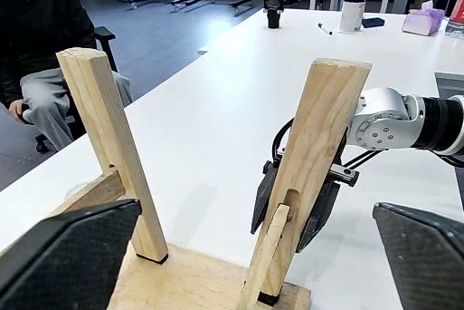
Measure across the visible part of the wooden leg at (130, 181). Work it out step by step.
Real span ≈ 22.5 cm
Opposite edges: (78, 48), (161, 261)
Span in the image = √((161 − 78)² + (261 − 48)²) = 229 px
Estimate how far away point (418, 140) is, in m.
0.299
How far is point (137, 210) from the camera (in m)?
0.098
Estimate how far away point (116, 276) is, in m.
0.085
